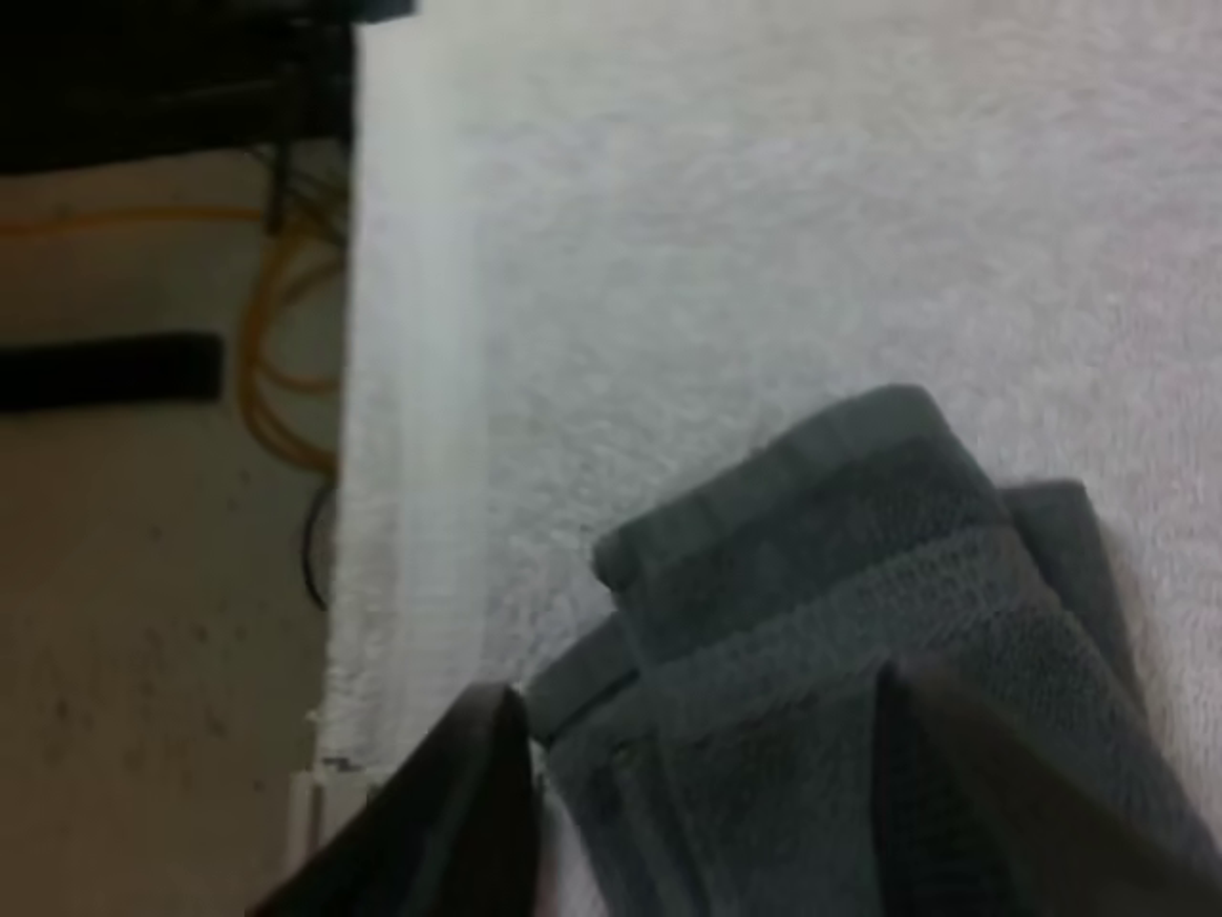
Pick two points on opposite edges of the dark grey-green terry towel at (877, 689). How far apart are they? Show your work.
True span ≈ 15.8 cm
Edges: (568, 802), (1113, 604)
Span in the image = √((1113 - 568)² + (802 - 604)²) = 580 px
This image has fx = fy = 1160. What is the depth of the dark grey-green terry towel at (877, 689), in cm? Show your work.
Distance = focal length × true span / span in the image = 1160 × 15.8 / 580 = 31.6 cm
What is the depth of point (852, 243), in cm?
37.3
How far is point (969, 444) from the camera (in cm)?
34.9
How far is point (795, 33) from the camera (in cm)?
39.6
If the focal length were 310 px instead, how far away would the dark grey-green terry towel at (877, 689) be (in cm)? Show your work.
Distance = focal length × true span / span in the image = 310 × 15.8 / 580 = 8.4 cm
